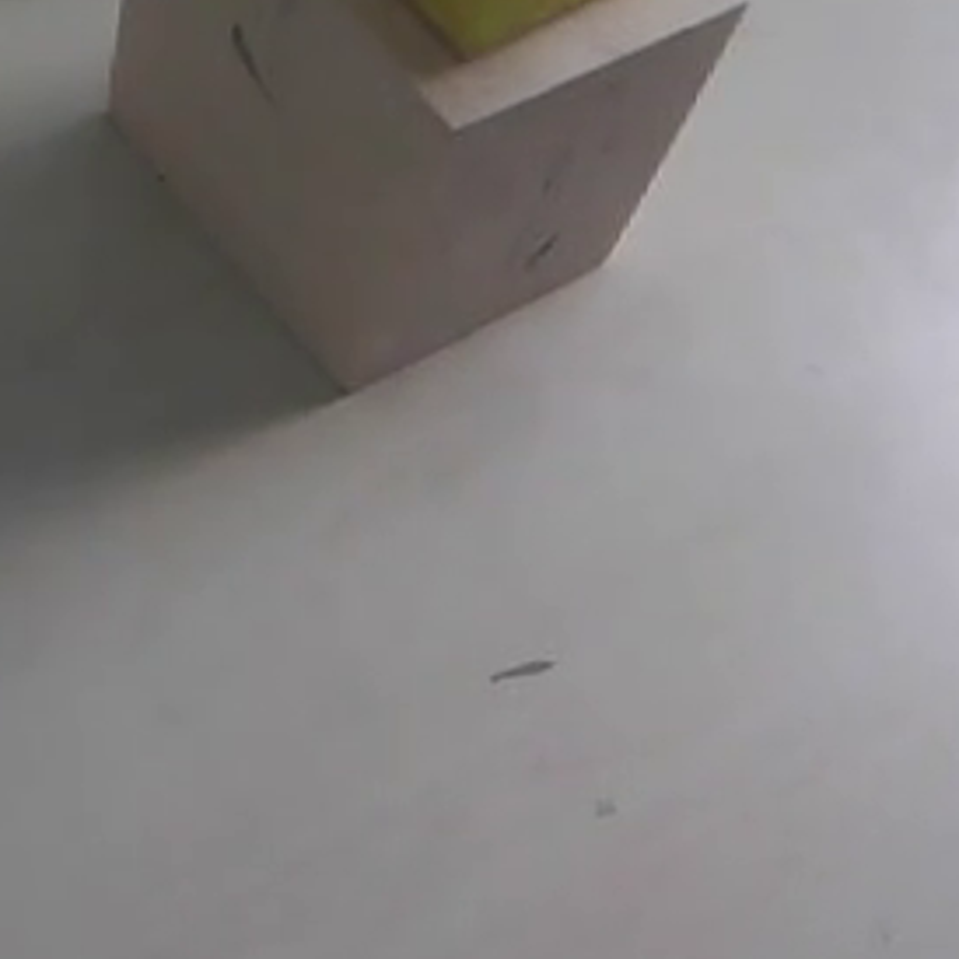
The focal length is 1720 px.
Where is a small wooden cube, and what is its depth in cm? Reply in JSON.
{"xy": [404, 190], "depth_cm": 30.4}
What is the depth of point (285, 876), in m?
0.305
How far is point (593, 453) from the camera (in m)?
0.370
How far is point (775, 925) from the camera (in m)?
0.338
